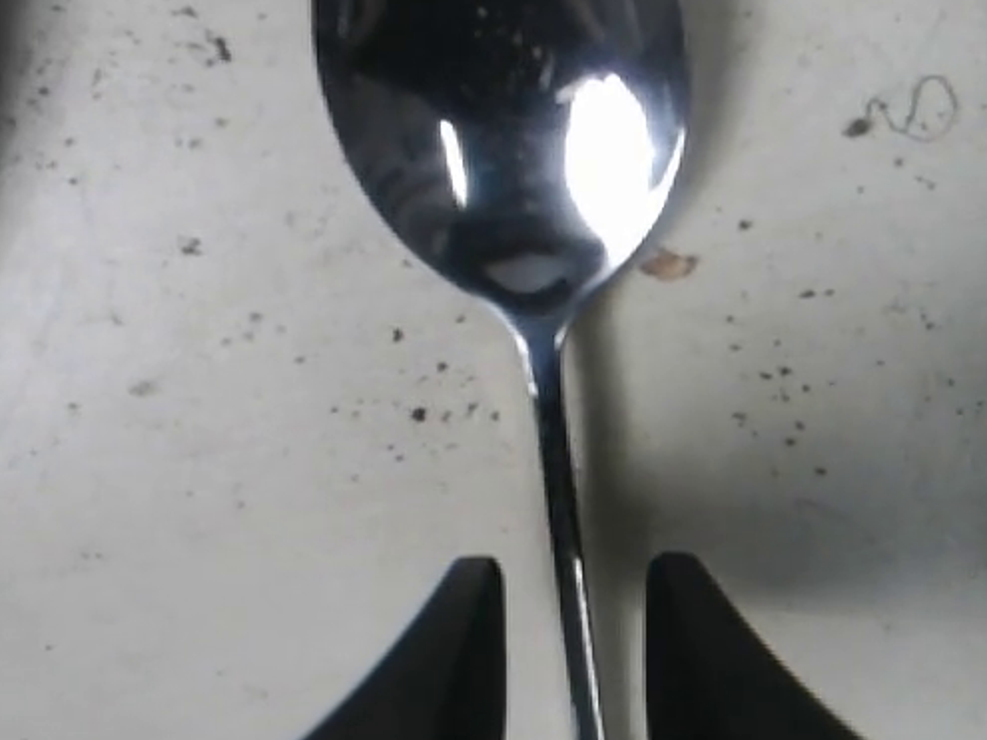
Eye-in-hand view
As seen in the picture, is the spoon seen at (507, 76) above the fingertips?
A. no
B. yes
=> B
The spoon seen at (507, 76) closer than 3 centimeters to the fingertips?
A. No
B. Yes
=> A
